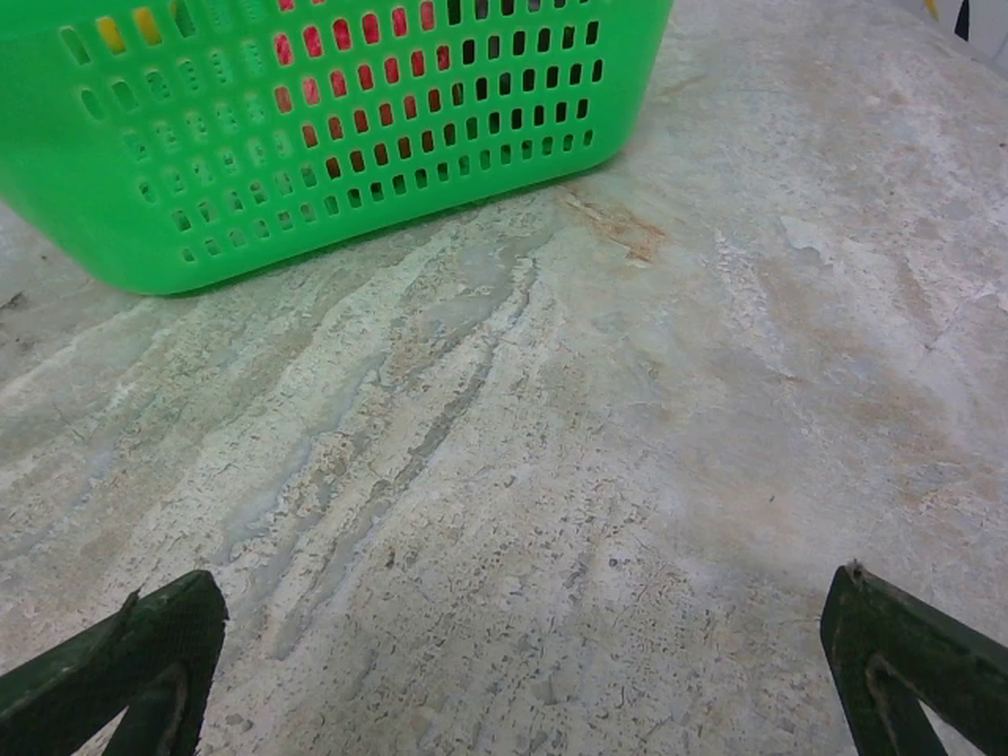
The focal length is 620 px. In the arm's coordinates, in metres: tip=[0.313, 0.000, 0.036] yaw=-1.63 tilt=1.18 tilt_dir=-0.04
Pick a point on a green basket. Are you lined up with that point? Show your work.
Green basket: pixel (194, 142)
Going straight down, the gripper lands at: (532, 665)
Gap right in the image ≈ -0.079 m
Gap up in the image ≈ 0.107 m
Image right, in the arm's axes = (cos(yaw), sin(yaw)) = (cos(-1.63), sin(-1.63)) = (-0.059, -0.998)
Image up, in the arm's axes = (-sin(yaw), cos(yaw)) = (0.998, -0.059)
Move = gap right × image right + gap up × image up = -0.079 × (-0.059, -0.998) + 0.107 × (0.998, -0.059) = (0.111, 0.073) m
Target = tip + move = (0.313, 0.000) + (0.111, 0.073) = (0.424, 0.073) m
Length of the move = √(0.111² + 0.073²) = 0.133 m
Lined up (within 0.02 m)? 0.133 ≥ 0.02, so no
